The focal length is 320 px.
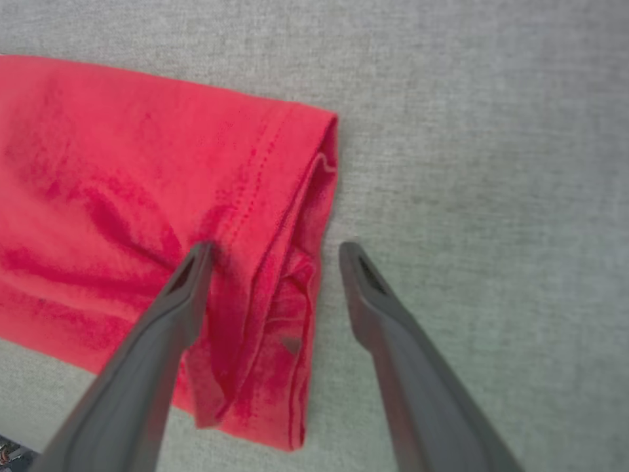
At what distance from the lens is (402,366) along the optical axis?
7.0 cm

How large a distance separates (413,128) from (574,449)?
0.116 m

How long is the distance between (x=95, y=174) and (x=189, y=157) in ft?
0.145

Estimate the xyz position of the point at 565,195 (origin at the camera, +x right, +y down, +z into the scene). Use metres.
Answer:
(0.075, -0.012, 0.104)

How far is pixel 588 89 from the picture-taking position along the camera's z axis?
0.335ft

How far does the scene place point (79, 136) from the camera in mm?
116

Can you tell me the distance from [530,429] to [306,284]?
8.6 cm

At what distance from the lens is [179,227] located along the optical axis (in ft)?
0.368

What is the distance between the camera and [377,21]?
0.109 m

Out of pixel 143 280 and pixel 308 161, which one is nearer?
pixel 308 161

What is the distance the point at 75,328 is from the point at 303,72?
0.477 feet

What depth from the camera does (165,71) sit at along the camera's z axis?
0.389 ft

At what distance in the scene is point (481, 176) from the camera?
107mm

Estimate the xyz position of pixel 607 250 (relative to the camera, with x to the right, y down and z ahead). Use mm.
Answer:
(87, 4, 103)

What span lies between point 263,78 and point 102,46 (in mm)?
76

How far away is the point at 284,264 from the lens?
0.107 metres

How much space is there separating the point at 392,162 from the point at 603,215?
6.3 cm

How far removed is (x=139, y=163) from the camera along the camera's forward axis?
4.46 inches

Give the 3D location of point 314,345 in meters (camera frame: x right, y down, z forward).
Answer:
(0.000, 0.040, 0.119)
